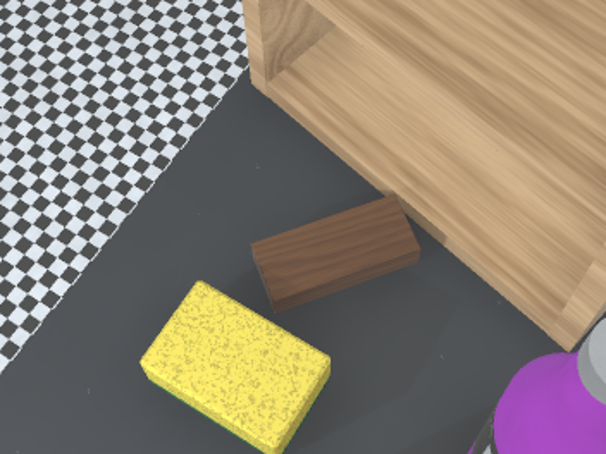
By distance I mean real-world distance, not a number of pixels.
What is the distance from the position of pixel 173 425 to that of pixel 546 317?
0.741 ft

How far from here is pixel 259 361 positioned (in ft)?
1.773

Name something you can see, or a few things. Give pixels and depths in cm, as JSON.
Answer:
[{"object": "bottle", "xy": [567, 429], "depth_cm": 38.3}, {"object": "sponge", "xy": [238, 368], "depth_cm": 53.9}, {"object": "block", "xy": [334, 253], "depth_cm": 58.2}]

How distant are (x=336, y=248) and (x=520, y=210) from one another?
0.388ft

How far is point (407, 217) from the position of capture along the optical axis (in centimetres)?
61.6

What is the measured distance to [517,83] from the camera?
0.474m

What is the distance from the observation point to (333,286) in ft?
1.918

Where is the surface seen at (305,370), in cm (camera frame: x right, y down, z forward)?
(0.1, 7.9, 53.8)

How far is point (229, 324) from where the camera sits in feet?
1.805

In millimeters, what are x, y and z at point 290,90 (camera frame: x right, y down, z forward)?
(-9, -92, 640)

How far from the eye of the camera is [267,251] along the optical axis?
583 mm

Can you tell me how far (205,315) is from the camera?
552 millimetres

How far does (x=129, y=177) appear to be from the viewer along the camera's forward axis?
5.522 feet
